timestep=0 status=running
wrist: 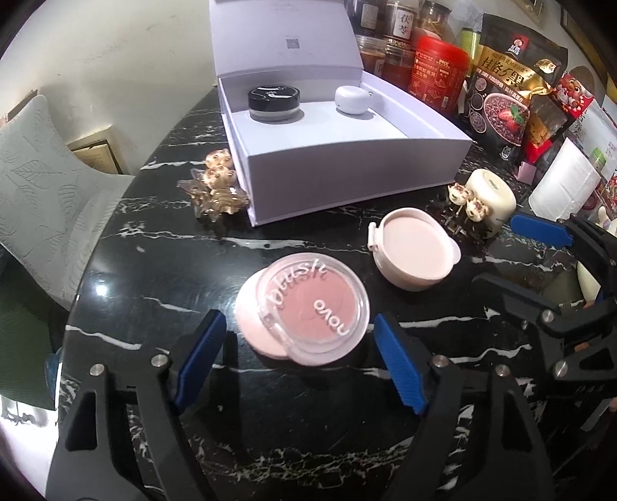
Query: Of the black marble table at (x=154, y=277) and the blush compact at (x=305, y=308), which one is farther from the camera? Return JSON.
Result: {"estimate": "black marble table"}
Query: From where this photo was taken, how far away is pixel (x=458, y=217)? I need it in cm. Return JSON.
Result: {"estimate_cm": 15.1}
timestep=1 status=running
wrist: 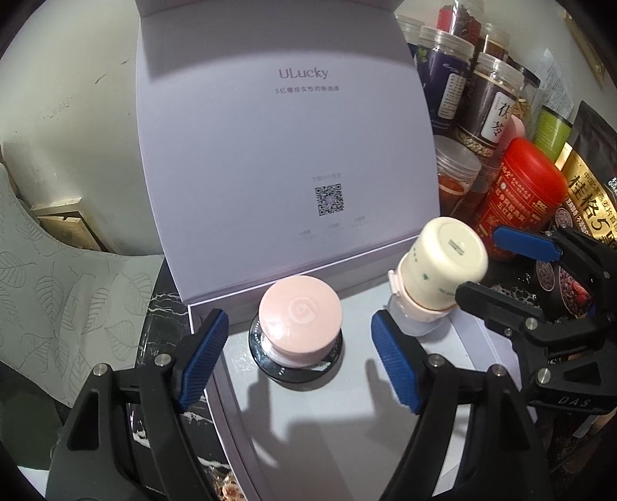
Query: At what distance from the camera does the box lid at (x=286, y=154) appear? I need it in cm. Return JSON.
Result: {"estimate_cm": 13.7}
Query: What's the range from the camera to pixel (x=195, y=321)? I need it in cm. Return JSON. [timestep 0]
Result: {"estimate_cm": 12.8}
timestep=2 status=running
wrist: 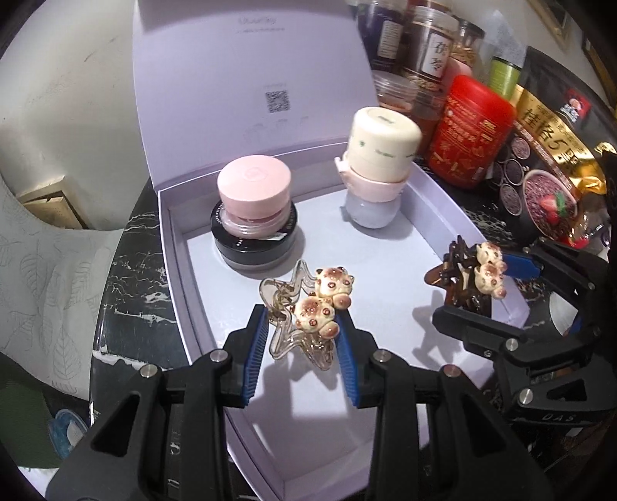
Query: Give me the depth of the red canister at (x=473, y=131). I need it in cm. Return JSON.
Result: {"estimate_cm": 20.8}
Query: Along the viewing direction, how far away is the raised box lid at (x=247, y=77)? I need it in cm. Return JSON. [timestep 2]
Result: {"estimate_cm": 15.1}
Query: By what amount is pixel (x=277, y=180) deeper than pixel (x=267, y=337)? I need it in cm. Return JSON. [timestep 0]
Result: {"estimate_cm": 4.4}
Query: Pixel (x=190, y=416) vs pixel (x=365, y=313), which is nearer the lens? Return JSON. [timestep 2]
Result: {"estimate": "pixel (x=190, y=416)"}
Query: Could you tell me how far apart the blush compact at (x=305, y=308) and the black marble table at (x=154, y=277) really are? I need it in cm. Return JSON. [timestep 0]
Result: {"estimate_cm": 11.0}
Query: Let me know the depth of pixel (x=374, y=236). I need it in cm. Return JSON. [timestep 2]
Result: {"estimate_cm": 21.2}
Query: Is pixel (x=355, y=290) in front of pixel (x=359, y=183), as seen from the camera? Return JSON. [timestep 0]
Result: {"estimate": true}
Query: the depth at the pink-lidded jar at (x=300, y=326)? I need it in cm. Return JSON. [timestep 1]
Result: {"estimate_cm": 13.0}
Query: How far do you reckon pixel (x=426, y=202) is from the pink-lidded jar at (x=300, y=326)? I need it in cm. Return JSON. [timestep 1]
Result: {"estimate_cm": 14.4}
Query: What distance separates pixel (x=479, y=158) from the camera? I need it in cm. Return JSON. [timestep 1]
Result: {"estimate_cm": 19.5}
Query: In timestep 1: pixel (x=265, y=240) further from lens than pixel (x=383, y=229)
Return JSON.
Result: {"estimate": false}
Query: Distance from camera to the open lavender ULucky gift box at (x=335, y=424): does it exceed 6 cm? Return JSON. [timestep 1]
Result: {"estimate": true}
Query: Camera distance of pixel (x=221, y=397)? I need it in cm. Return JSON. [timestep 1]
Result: {"estimate_cm": 13.0}
